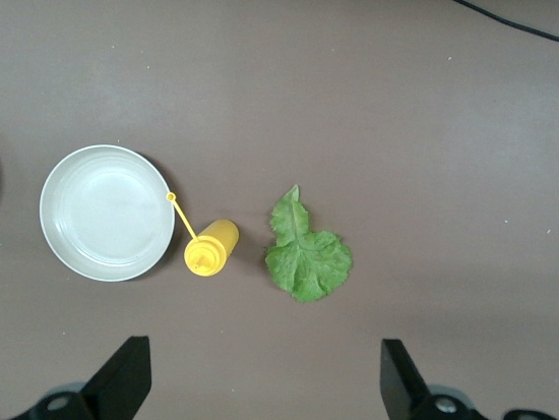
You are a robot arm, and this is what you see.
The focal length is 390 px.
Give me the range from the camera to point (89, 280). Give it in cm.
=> Roughly 60.5 centimetres
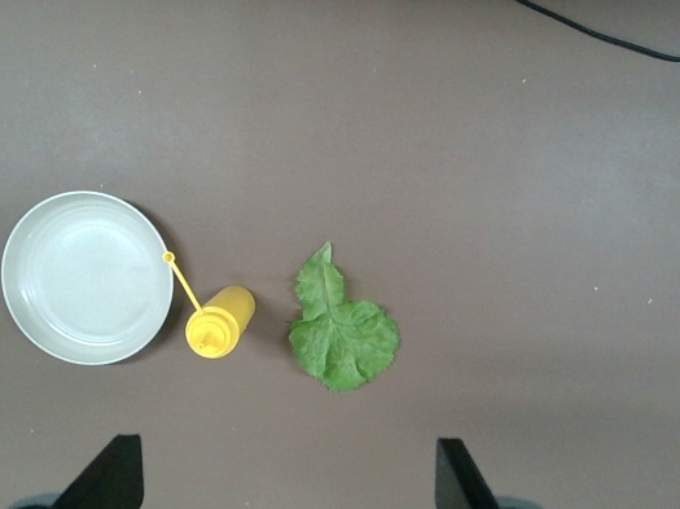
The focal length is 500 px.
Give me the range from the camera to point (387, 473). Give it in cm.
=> Roughly 58.7 centimetres
